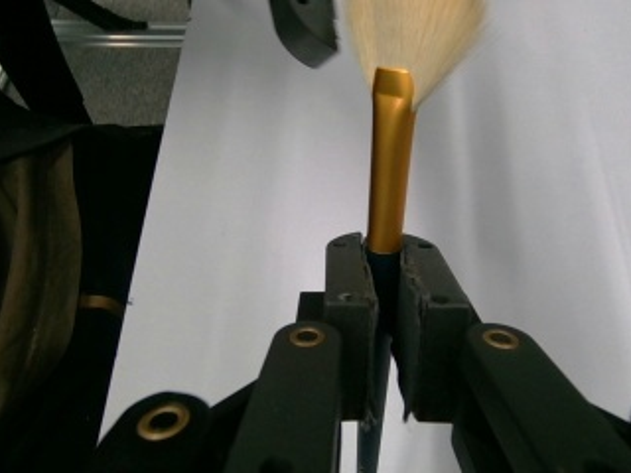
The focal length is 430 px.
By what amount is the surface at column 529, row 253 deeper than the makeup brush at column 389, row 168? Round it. 13 centimetres.
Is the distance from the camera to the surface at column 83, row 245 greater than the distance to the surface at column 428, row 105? Yes.
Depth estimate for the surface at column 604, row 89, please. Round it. 26 centimetres.
